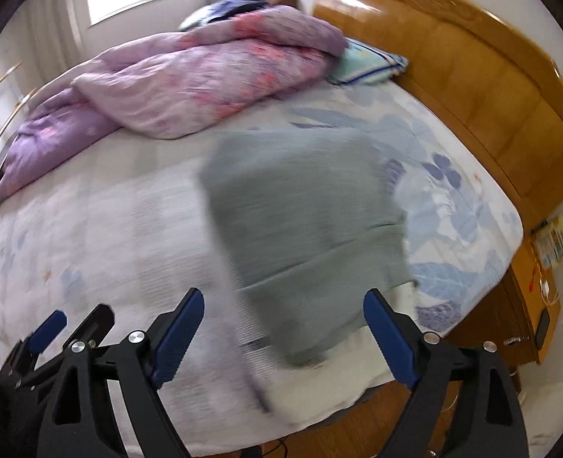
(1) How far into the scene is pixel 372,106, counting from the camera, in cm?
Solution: The scene depth at pixel 372,106 is 68.7 centimeters.
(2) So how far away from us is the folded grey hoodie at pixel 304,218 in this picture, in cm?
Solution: Looking through the camera, the folded grey hoodie at pixel 304,218 is about 17.8 centimeters away.
